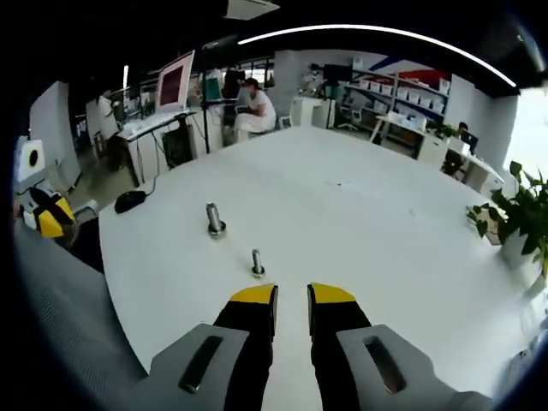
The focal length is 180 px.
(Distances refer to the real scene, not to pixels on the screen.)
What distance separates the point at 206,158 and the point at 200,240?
40.5cm

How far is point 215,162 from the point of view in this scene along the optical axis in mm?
583

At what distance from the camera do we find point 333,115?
3.770 meters

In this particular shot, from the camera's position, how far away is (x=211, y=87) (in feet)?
4.747

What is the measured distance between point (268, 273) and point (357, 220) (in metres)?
0.222

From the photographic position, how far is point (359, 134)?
160.81 inches

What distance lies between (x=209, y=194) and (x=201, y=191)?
3.2cm

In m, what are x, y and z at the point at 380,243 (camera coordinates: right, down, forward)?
(0.185, 0.079, 0.317)

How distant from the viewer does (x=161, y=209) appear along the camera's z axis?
36.8 centimetres

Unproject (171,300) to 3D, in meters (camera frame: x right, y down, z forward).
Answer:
(-0.175, 0.146, 0.203)

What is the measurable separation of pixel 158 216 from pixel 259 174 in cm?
30.3

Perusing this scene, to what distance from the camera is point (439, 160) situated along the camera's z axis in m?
1.876

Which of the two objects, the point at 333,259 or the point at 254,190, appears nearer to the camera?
the point at 333,259

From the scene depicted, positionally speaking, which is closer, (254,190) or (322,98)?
(254,190)

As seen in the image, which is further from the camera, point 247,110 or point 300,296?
point 247,110

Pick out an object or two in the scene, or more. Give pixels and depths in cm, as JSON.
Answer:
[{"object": "thicker stud", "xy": [213, 219], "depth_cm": 29.3}, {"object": "thinner stud", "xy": [257, 262], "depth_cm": 23.6}]

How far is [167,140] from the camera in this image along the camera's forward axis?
67.16 inches

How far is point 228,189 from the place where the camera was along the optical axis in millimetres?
445
